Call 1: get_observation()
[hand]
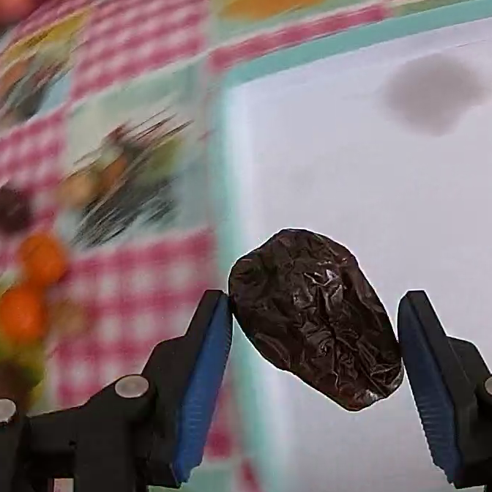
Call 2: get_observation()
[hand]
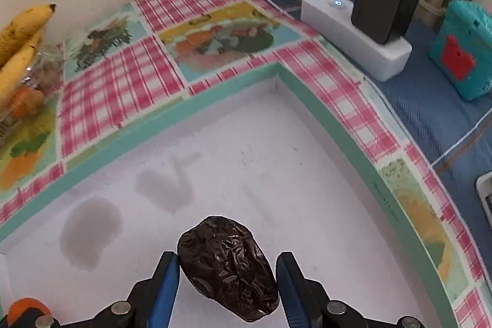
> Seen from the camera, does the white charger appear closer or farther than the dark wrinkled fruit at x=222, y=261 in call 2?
farther
